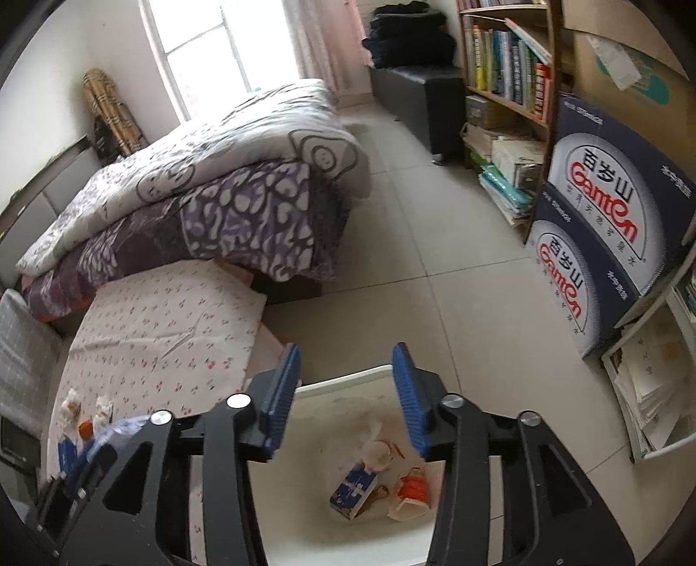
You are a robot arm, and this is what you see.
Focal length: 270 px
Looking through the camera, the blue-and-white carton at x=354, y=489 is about 367 millimetres away.
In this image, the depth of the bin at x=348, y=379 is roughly 274 millimetres.
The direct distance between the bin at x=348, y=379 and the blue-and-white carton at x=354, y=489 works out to 271 millimetres.
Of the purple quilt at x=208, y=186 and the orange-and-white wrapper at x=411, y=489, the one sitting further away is the purple quilt.
